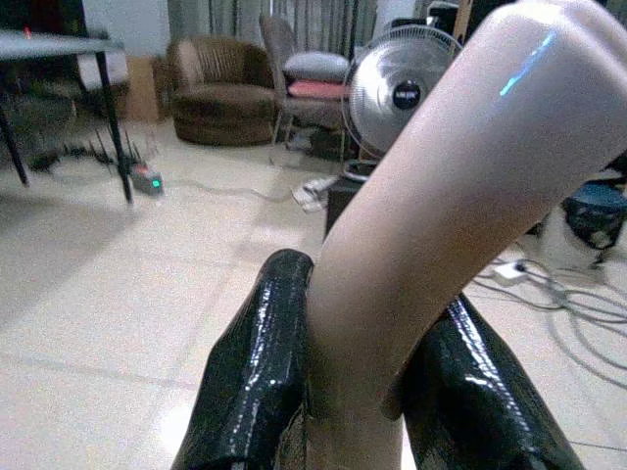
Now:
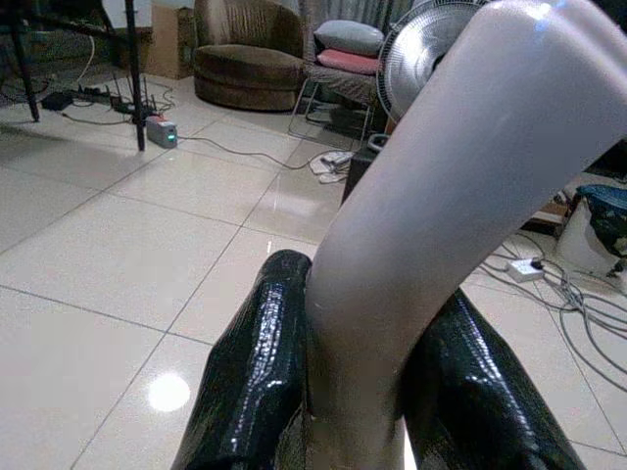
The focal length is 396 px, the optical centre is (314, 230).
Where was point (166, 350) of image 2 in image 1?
[169, 398]
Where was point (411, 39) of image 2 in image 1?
[372, 69]
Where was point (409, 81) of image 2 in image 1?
[375, 110]
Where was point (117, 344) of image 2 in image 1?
[122, 399]
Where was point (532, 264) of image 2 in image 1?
[516, 267]
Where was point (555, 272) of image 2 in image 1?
[539, 272]
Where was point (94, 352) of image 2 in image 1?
[101, 409]
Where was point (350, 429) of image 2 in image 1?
on the gripper
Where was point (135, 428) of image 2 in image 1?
out of view
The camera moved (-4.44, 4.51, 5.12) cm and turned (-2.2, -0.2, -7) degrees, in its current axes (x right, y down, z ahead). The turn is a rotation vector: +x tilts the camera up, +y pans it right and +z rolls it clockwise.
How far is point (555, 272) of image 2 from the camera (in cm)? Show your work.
Same point in image 1: (539, 272)
Lens distortion: small
Without the rotation = (539, 272) rotated by (2.2, 0.2, 7) degrees = (534, 284)
Shift in x = 534 − 555 = -21 px
Pixels from centre = 534 − 314 = 220 px
Depth = (focal length × move right − pixels from centre × move ahead) / shift = (396 × (-4.44) − 220 × 5.12) / (-21) = (-1758.24 − 1126.4) / (-21) = -2884.64 / (-21) = 137.4 cm
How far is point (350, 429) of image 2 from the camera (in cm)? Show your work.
Same point in image 1: it moves with the camera, so can't triangulate
Estimated depth ≈ 7.5 cm
